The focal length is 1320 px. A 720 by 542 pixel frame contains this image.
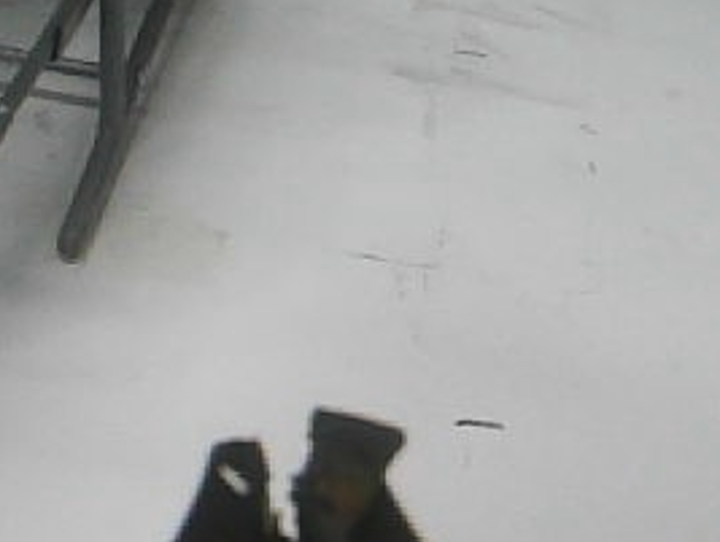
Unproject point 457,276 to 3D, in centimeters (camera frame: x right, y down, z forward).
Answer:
(3.5, 0.2, 48.1)

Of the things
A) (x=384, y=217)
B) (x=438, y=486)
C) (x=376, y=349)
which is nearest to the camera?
(x=438, y=486)

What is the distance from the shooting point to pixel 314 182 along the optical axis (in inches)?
20.15

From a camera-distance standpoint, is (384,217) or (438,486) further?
(384,217)

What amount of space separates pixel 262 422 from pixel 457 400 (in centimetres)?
6.4

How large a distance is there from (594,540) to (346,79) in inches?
9.31

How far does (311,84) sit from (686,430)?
21.4cm

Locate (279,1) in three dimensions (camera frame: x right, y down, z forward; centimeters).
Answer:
(-3.7, -12.4, 60.1)

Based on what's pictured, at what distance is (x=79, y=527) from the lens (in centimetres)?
38.8

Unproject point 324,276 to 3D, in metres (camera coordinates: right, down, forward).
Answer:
(-0.013, 0.002, 0.474)

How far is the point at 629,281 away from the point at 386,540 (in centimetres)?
40.5

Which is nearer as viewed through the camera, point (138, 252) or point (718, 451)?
point (718, 451)

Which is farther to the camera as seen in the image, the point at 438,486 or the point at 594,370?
the point at 594,370

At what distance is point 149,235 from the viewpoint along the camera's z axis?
1.574 ft

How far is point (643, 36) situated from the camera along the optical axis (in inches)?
23.81

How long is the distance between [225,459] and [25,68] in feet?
1.133

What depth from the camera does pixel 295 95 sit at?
551mm

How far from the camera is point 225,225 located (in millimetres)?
489

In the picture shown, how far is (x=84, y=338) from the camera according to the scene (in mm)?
441

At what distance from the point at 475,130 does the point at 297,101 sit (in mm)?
74

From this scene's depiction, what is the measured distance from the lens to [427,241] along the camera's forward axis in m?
0.494

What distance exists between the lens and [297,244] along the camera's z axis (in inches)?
19.12

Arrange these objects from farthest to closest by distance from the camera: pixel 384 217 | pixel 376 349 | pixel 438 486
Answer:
pixel 384 217 > pixel 376 349 > pixel 438 486
